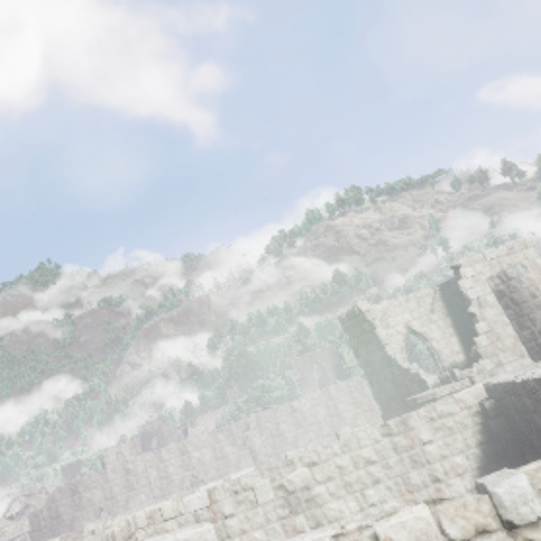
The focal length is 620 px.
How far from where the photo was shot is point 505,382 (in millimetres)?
15045

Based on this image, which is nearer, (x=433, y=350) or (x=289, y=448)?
(x=433, y=350)

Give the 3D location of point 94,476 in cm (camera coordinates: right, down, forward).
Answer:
(-1548, 1744, 5296)

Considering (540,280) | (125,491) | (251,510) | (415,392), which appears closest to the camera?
(251,510)

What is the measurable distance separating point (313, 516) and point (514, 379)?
548 cm

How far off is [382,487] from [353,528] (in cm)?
977

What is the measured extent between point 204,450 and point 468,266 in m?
33.9

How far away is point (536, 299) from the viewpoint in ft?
59.9

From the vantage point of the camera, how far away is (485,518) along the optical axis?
654 cm

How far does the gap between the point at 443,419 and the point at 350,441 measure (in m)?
2.25

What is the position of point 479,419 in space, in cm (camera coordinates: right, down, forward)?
(471, 344, 1619)

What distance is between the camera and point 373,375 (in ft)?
94.0

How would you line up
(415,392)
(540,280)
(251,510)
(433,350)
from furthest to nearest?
(433,350) > (415,392) > (540,280) > (251,510)

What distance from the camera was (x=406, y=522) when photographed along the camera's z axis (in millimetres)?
6386

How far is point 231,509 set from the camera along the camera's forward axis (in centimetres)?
1542

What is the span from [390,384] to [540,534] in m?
21.5

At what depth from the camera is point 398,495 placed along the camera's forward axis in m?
15.7

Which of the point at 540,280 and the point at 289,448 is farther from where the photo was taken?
the point at 289,448

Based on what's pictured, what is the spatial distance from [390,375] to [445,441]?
1167 cm

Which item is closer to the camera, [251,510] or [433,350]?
[251,510]

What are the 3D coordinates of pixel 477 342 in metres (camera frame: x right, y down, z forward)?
(7.16, 2.46, 24.48)

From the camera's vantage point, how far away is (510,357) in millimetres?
24938

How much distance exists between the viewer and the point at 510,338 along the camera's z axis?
2530 centimetres
